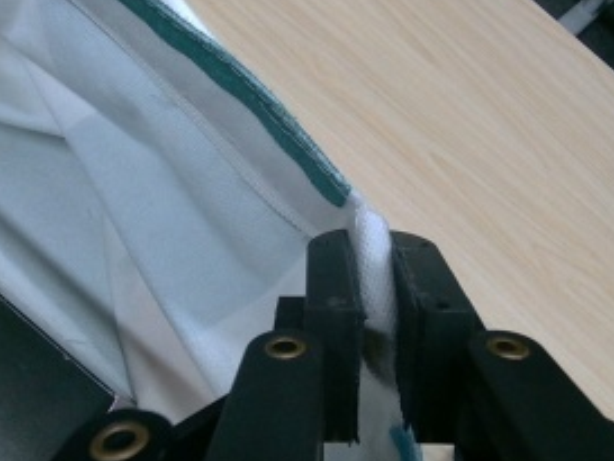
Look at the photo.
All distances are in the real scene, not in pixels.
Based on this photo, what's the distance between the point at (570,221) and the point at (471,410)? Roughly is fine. 0.24 metres.
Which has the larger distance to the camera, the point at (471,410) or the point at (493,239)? The point at (493,239).
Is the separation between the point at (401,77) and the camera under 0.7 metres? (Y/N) Y.
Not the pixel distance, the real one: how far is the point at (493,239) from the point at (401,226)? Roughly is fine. 0.05 metres.
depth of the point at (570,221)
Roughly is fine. 0.27 metres.
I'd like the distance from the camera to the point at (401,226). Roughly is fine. 0.24 metres.
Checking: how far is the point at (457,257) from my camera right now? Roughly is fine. 0.24 metres.
